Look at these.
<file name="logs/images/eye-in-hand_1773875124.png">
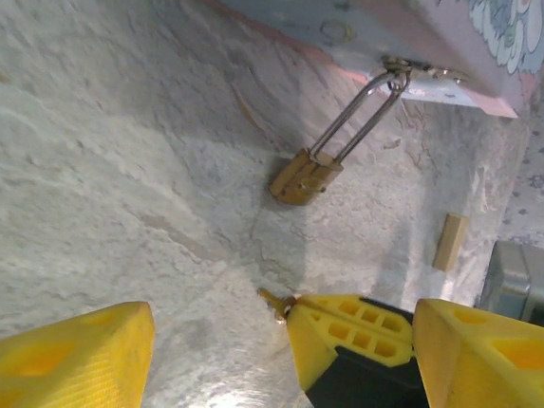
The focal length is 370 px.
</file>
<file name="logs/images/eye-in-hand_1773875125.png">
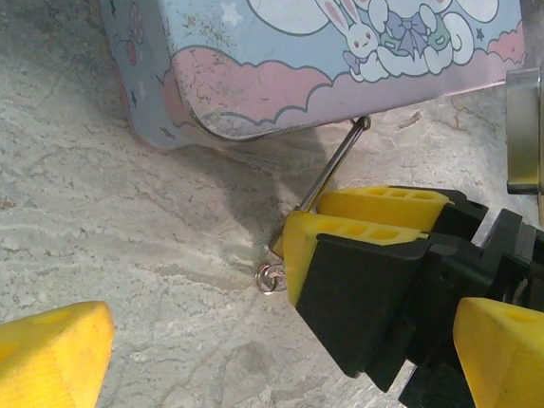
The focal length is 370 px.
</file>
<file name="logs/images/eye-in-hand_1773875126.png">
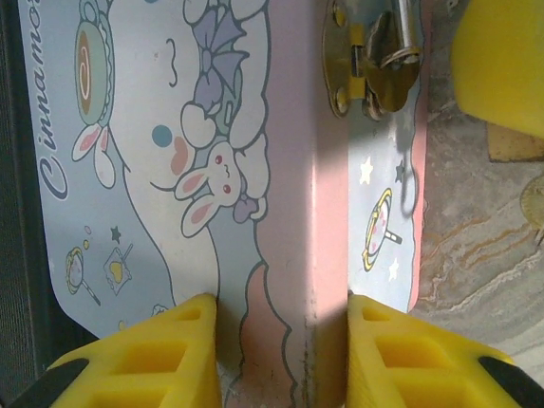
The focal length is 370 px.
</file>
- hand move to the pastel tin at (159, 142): Left by 3.2 cm; up by 3.8 cm; forward by 2.4 cm.
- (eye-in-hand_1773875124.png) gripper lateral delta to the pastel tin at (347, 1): Right by 1.8 cm.
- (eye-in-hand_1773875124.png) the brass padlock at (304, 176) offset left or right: Right by 1.3 cm.
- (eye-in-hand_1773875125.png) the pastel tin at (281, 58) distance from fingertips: 7.0 cm.
